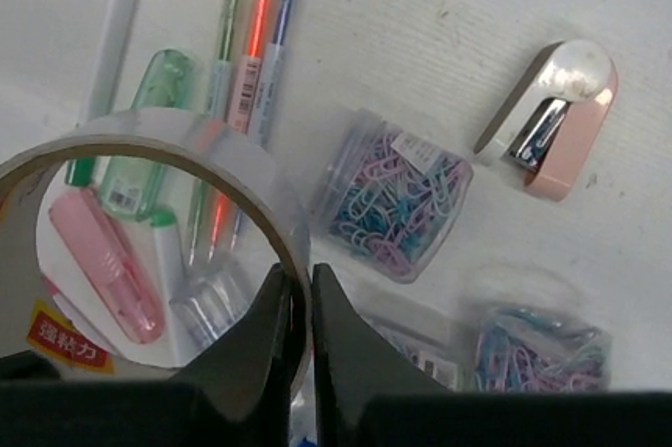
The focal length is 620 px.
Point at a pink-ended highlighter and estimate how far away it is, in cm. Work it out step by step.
Pixel: (100, 249)
Opposite edges: (64, 195), (158, 336)
Size in pixels = √((158 - 64)² + (336 - 195)²) = 169 px
Real size ≈ 8.3 cm
Distance from the camera = focal length · real size / size in pixels = 620 · 8.3 / 169 = 30.4 cm
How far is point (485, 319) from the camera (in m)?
0.292
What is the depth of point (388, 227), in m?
0.246
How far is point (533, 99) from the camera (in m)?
0.252
